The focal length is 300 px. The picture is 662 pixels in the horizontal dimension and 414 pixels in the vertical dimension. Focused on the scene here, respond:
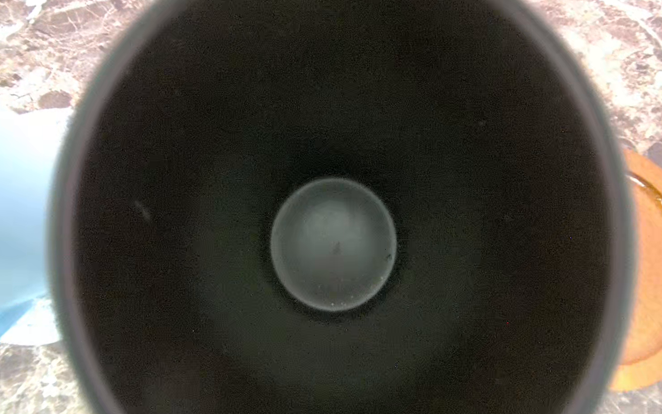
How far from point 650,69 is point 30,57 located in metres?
0.34

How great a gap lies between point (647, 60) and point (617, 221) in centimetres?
19.8

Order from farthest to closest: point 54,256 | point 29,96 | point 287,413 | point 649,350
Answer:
1. point 29,96
2. point 649,350
3. point 287,413
4. point 54,256

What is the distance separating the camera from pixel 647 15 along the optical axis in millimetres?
176

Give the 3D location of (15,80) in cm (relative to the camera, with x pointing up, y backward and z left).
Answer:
(6.3, -16.4, 16.8)

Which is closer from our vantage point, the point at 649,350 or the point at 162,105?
the point at 162,105

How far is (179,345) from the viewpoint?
64 millimetres

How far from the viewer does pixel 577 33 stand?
0.17m

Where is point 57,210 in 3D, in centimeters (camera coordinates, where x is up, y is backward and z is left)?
(-0.1, -4.7, 4.2)

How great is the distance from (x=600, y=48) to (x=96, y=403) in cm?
25.0

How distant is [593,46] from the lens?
0.17 m

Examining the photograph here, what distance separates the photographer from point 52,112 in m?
0.16

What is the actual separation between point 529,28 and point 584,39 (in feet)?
0.57

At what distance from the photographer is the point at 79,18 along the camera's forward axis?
171mm

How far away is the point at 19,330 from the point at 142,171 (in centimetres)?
14.4

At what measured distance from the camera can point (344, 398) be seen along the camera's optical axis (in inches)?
3.08

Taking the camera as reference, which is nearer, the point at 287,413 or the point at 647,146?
the point at 287,413

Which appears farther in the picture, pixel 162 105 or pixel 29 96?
pixel 29 96

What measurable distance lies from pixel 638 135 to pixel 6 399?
1.123ft

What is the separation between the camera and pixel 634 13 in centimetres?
17.6

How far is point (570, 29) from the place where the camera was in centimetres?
17.4

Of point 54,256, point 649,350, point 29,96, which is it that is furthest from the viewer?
point 29,96

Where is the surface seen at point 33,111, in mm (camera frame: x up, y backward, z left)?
(46, -162, 156)
